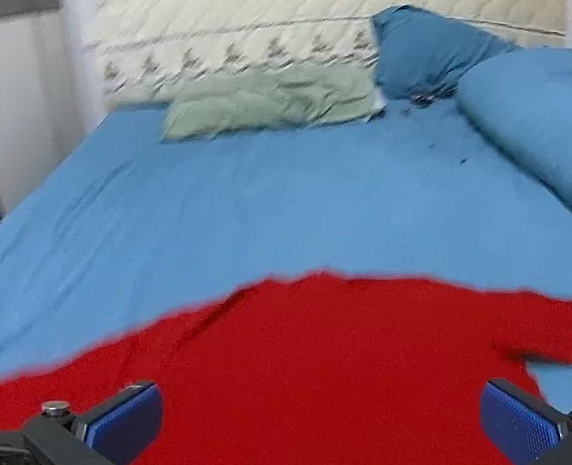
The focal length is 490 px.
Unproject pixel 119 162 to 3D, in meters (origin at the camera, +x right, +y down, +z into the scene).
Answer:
(-0.425, -0.183, 1.190)

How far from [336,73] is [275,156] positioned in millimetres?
457

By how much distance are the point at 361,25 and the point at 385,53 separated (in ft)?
0.494

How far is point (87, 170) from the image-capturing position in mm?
1159

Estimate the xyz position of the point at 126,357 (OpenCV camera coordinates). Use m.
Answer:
(-0.194, 0.147, 0.553)

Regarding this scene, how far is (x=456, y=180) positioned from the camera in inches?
37.51

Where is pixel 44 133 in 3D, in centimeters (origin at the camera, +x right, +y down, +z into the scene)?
(-84.2, -35.5, 153.6)

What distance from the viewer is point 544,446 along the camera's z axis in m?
0.089

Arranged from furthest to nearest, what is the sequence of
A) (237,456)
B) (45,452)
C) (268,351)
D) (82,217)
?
(82,217)
(268,351)
(237,456)
(45,452)

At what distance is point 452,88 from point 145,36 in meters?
1.096

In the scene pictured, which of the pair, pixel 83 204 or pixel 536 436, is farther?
pixel 83 204

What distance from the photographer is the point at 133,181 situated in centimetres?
109.7

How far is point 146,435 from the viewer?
0.121 meters

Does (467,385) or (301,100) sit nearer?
(467,385)

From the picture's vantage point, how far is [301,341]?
0.558 meters

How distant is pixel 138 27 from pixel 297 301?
4.693ft

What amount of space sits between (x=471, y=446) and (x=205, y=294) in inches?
15.96

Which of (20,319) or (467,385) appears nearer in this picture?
(467,385)

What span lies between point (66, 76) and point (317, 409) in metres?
1.696

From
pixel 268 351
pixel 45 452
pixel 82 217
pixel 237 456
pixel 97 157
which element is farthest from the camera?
pixel 97 157

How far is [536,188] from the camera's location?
86.9 cm

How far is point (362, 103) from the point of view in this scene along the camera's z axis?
136.4 centimetres

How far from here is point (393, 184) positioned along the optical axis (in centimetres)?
95.5
